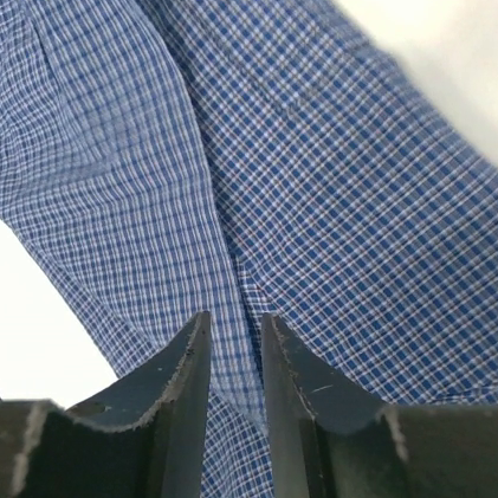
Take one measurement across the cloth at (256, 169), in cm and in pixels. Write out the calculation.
Real span ≈ 25.2 cm
Edges: (70, 304), (398, 67)
Span in pixels = √((398 - 70)² + (304 - 67)²) = 405 px
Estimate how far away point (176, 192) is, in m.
0.27
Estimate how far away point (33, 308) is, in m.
0.34
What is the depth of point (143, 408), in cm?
7.4
